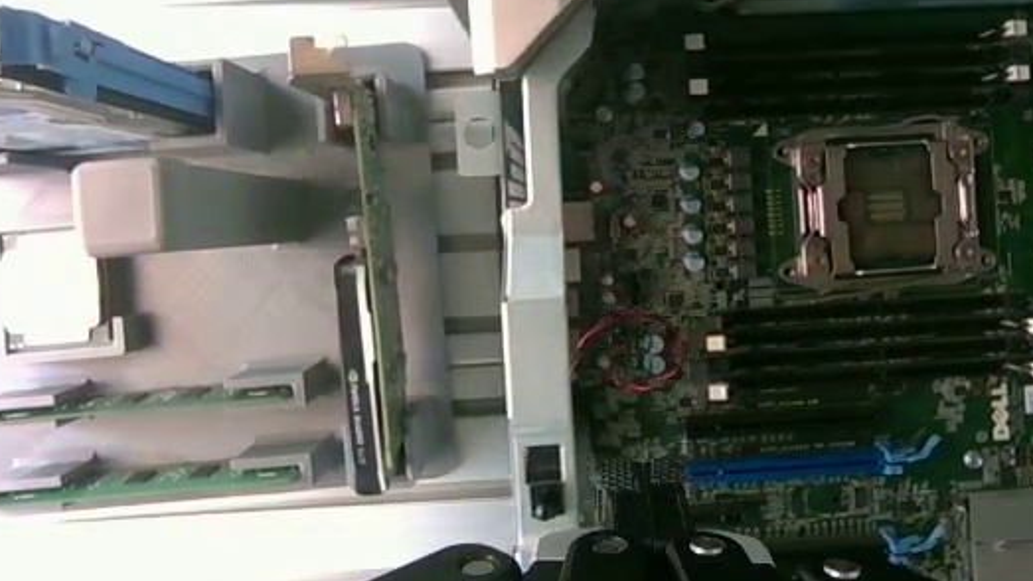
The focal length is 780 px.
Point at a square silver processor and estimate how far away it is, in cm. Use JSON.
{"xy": [885, 194], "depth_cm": 36.1}
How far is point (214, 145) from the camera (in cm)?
33.0
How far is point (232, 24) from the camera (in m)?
0.377
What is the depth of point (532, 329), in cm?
20.9
